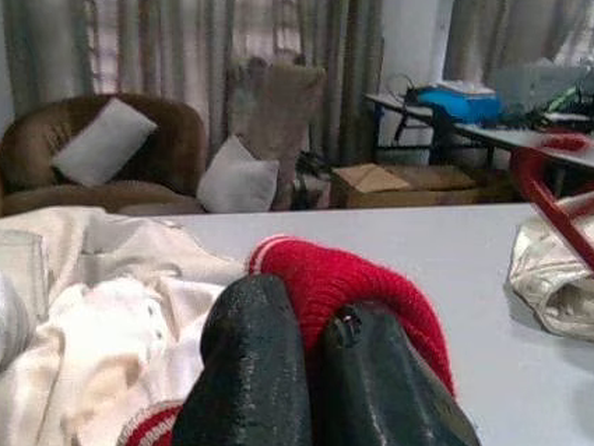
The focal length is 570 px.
Q: If you measured from the camera, how much farther would the surface at (x=99, y=249) be than the surface at (x=358, y=306)?
(A) 26.7 cm (B) 16.9 cm (C) 42.1 cm (D) 66.5 cm
A: (C) 42.1 cm
Q: Guess how far the surface at (x=526, y=361) is from the lens.
(A) 46.9 cm (B) 30.6 cm
A: (A) 46.9 cm
Q: Tell me the distance from the viewpoint to the surface at (x=545, y=309).
(A) 53.6 cm (B) 80.4 cm
A: (A) 53.6 cm
